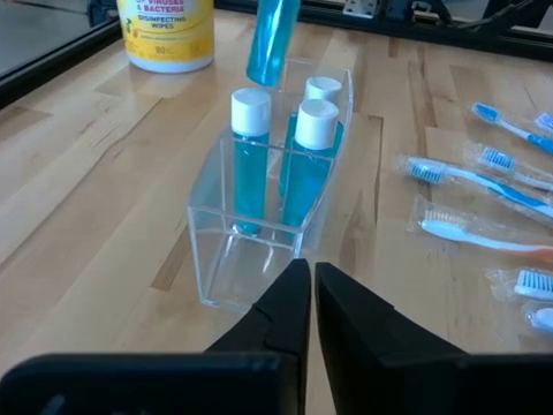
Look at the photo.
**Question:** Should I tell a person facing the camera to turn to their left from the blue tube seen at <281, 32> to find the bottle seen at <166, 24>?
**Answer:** No

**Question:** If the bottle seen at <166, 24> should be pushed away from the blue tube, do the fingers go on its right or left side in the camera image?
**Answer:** Right

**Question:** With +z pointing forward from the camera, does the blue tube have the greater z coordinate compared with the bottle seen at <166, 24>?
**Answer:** No

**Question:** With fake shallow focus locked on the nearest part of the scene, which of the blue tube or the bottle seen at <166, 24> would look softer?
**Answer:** The bottle

